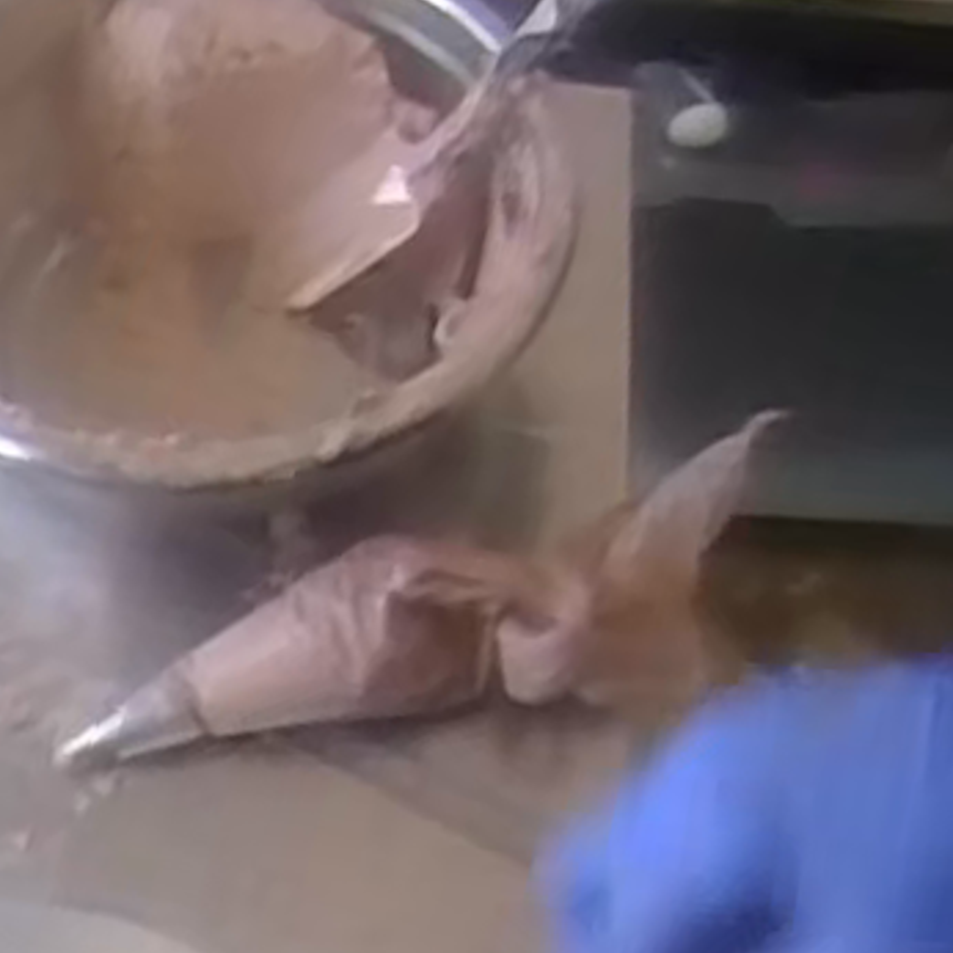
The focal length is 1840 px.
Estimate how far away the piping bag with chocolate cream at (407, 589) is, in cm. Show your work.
Edge pixels: (59, 747), (723, 531)
Physical size ≈ 24.9 cm
Apparent size = √((723 - 59)² + (747 - 531)²) = 698 px
Depth = focal length × physical size / apparent size = 1840 × 24.9 / 698 = 65.6 cm
